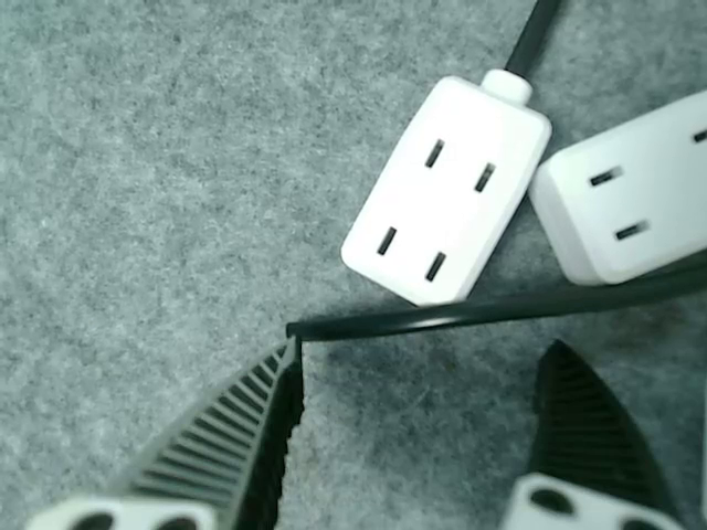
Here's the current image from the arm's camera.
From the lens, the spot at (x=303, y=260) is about 13 cm away.
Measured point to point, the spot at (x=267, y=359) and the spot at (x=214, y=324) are 3 cm apart.
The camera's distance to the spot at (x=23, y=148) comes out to 15 cm.
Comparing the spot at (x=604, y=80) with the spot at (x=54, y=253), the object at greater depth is the spot at (x=54, y=253).
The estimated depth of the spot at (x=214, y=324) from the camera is 14 cm.
